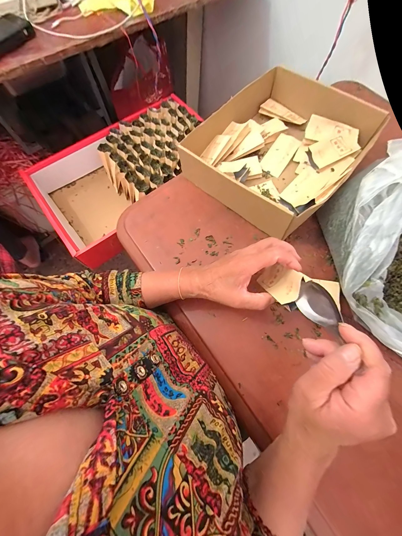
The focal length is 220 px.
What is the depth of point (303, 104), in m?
0.419
